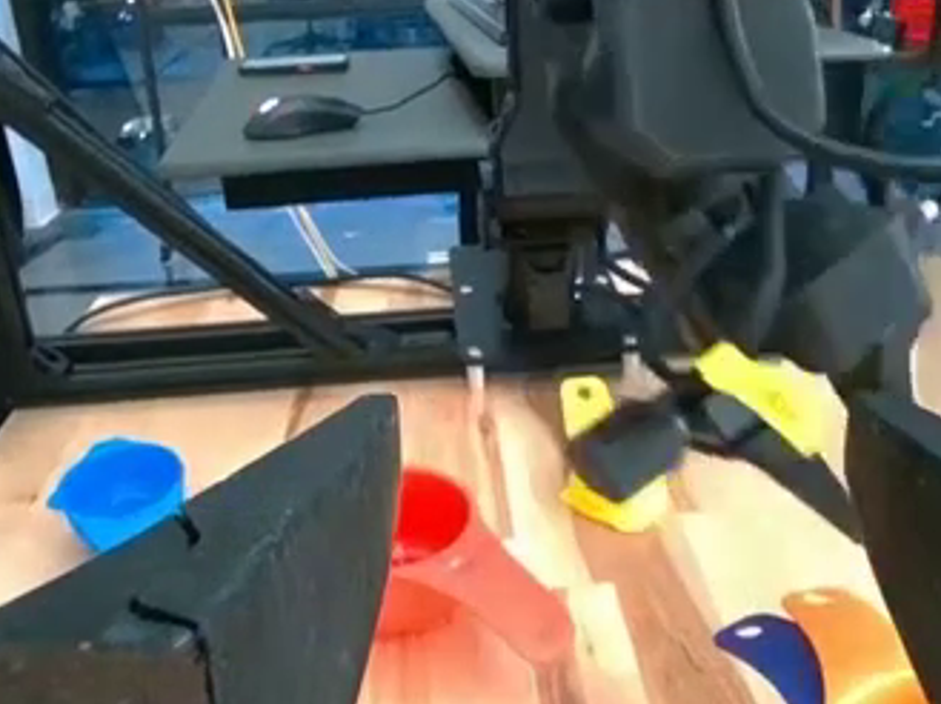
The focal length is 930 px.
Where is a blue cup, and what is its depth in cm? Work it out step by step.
Position in the image: (118, 493)
Edges: (77, 531), (169, 449)
Size in pixels = sqrt((169 - 77)**2 + (531 - 449)**2) = 123 px
Real size ~ 6.3 cm
Distance from the camera = focal length * real size / size in pixels = 930 * 6.3 / 123 = 47.6 cm
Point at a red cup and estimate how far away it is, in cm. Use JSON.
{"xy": [456, 570], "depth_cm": 38.8}
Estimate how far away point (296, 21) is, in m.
3.022
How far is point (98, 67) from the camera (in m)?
3.317
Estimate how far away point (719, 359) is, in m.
0.323
